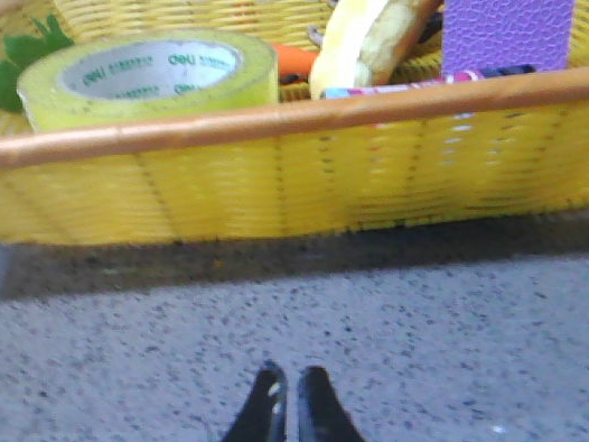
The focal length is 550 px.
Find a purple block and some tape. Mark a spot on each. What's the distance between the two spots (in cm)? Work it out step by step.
Purple block: pixel (486, 33), depth ≈ 27.8 cm
Tape: pixel (173, 72), depth ≈ 28.6 cm
Offset across the image ≈ 16.0 cm
Depth offset = 28.6 - 27.8 = 0.8 cm
Straight-line distance = sqrt(offset across the image^2 + depth offset^2) = sqrt(16.0^2 + 0.8^2) = 16.0 cm
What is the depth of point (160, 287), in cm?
21.4
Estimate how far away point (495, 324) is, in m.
0.188
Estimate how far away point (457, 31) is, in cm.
28.2
